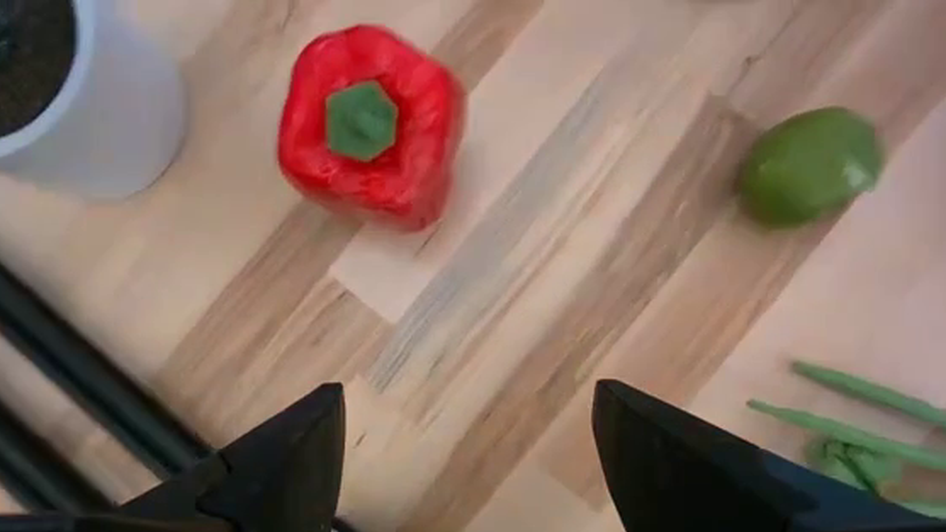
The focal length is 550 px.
Determine whether the red pepper is narrower than 10 cm.
Yes.
